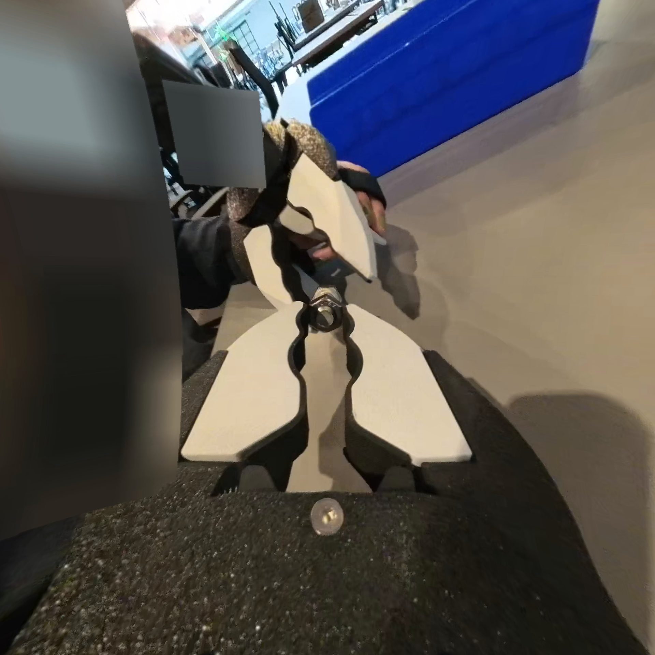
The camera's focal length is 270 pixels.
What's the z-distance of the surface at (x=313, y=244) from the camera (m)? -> 0.229 m
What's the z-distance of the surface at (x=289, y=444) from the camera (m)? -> 0.069 m
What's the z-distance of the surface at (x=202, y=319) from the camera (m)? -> 0.397 m
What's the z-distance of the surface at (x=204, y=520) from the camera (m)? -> 0.048 m
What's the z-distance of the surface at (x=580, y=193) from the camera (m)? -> 0.194 m
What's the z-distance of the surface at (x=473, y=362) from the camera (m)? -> 0.158 m
